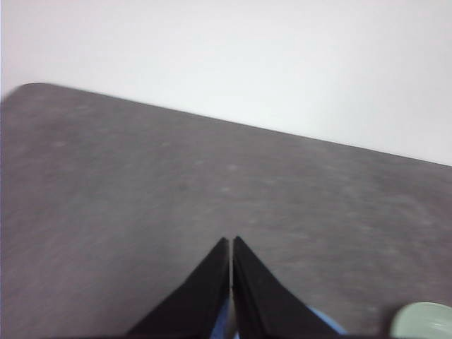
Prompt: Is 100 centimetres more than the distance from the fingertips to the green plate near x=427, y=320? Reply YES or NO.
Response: YES

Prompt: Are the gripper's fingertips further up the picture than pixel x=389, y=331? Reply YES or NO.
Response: YES

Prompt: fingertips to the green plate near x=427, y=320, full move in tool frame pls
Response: 26.1 centimetres right, 26.9 centimetres down and 22.6 centimetres forward

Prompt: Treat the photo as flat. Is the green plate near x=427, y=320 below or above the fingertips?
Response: below

